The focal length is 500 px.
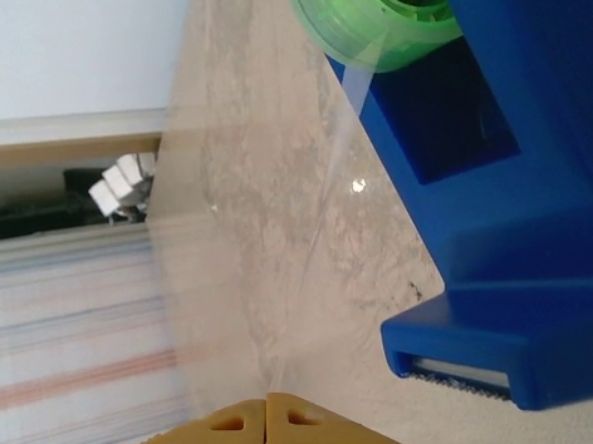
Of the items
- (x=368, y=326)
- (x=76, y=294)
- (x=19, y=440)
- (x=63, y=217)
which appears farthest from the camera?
(x=63, y=217)

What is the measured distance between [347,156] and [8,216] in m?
3.773

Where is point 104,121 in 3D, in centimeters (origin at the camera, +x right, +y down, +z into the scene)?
(-28.4, -15.0, 72.2)

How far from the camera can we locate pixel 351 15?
9.8cm

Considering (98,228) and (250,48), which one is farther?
(98,228)

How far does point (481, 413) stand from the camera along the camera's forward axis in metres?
0.188

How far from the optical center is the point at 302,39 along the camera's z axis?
27.5 centimetres

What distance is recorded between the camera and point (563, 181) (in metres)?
0.088

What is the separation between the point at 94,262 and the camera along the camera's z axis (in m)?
0.926

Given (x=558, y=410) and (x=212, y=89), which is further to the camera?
(x=212, y=89)

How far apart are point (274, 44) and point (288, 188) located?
0.089 meters

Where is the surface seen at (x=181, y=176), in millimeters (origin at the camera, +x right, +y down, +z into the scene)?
(-141, -56, 600)

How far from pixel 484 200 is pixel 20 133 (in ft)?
2.415

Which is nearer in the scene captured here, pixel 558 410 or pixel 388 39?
pixel 388 39

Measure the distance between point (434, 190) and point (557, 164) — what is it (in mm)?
31

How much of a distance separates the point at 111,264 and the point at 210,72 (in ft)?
2.015

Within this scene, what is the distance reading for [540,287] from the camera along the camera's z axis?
9.9 cm

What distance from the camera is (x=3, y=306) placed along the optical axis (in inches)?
33.15

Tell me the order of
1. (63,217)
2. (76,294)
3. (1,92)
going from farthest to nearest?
(63,217), (76,294), (1,92)

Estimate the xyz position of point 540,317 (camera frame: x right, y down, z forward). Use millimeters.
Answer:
(42, 16, 86)

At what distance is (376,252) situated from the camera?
0.238 m

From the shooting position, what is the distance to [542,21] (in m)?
0.082

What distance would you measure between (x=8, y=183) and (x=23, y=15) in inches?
130.39
